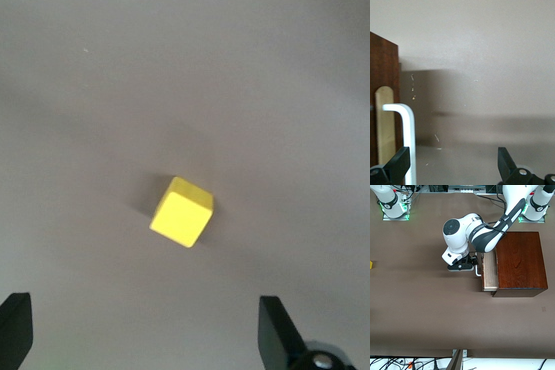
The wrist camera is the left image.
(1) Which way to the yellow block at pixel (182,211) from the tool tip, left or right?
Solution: right
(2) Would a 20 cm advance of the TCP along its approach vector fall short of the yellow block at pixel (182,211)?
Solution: yes
